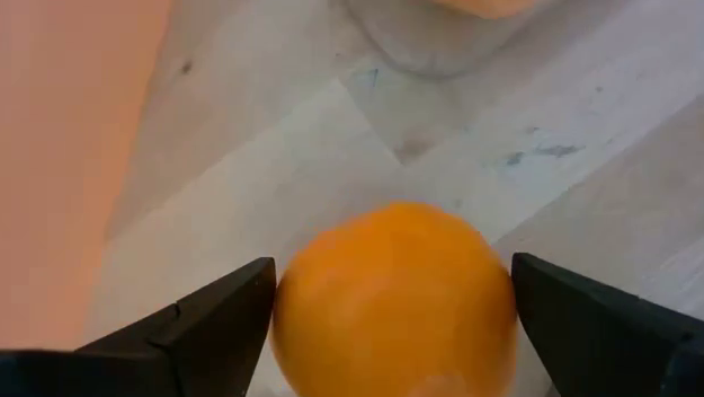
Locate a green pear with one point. I can't find the green pear in this picture.
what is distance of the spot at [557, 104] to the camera It's roughly 0.139m from the lens.
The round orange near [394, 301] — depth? Roughly 0.087m.
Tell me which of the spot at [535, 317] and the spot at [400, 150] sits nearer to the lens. The spot at [535, 317] is closer.
